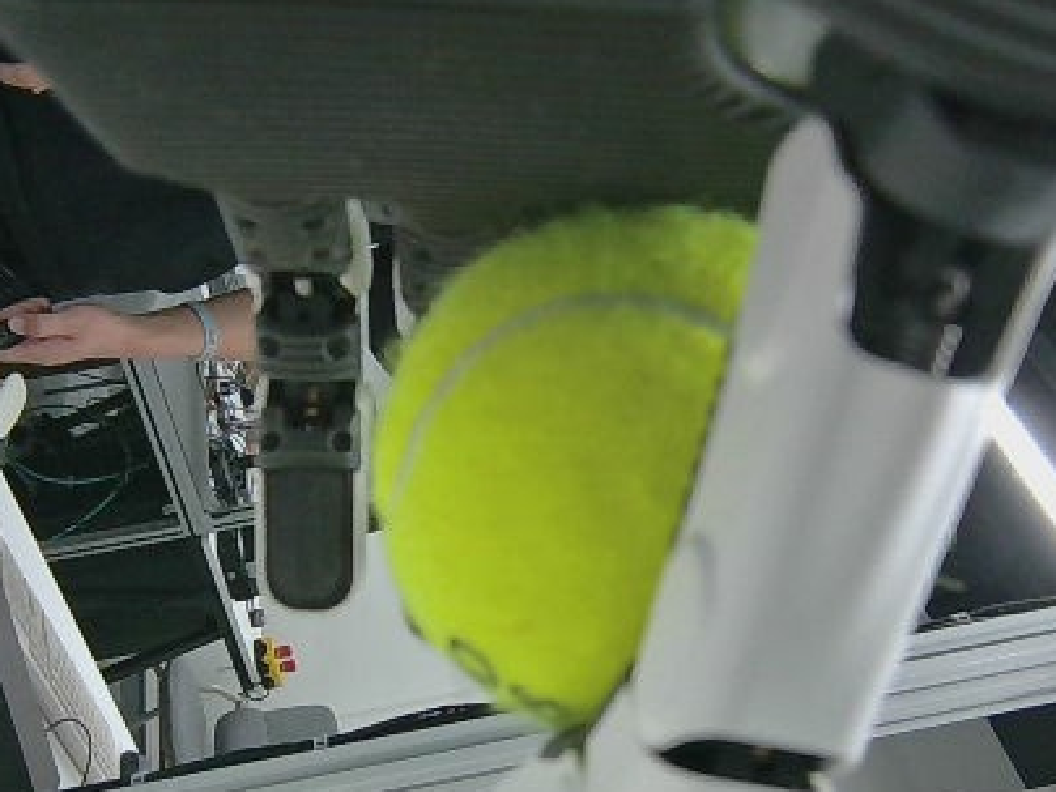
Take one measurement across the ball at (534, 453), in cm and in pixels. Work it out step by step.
Real span ~ 5.8 cm
Edge pixels: (465, 672), (610, 213)
Apparent span = sqrt((610 - 465)**2 + (672 - 213)**2) = 481 px
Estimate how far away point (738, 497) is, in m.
0.105
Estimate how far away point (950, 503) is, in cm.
9.7
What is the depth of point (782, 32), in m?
0.083
